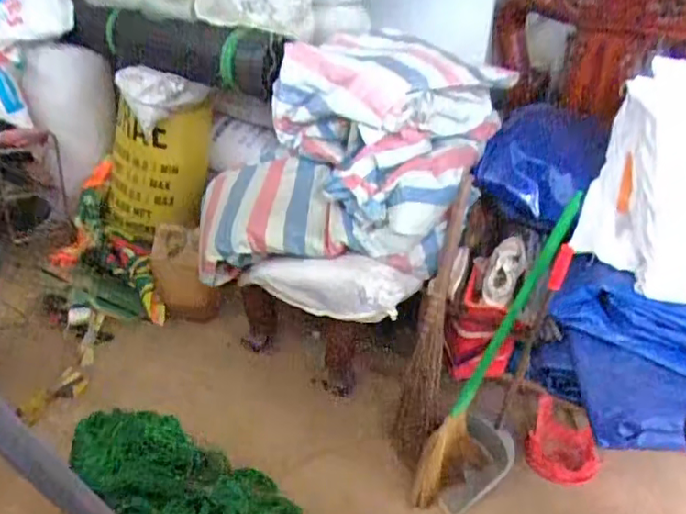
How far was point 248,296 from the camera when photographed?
2.051 meters

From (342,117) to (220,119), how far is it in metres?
0.814

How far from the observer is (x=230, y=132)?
7.682 feet

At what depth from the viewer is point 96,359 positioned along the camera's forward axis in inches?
82.37

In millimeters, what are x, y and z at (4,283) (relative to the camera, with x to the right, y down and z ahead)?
(-1195, 92, 2057)

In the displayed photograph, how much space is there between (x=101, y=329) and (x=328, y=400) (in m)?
0.870

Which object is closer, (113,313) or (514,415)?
(514,415)

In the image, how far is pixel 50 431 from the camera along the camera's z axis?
2011 millimetres

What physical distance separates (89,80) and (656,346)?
210.9 centimetres

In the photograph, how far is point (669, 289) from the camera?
4.401ft

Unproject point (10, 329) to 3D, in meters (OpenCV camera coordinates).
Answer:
(-1.148, 0.248, 2.013)

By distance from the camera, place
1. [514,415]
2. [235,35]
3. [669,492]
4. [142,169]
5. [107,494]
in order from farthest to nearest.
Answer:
[142,169]
[235,35]
[514,415]
[669,492]
[107,494]

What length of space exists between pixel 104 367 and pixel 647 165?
1888 mm

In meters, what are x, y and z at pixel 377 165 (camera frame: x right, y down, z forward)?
(0.090, -0.239, 1.530)

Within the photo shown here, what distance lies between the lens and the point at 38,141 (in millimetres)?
2337

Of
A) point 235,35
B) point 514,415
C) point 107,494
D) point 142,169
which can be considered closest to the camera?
point 107,494

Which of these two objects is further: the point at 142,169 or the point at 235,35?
the point at 142,169

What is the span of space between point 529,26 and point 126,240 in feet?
6.486

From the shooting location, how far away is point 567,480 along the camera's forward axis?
5.463 feet

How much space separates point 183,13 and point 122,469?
143.1 cm

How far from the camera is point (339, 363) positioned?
79.01 inches

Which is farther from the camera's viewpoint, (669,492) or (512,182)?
(512,182)

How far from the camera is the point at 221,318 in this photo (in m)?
2.105
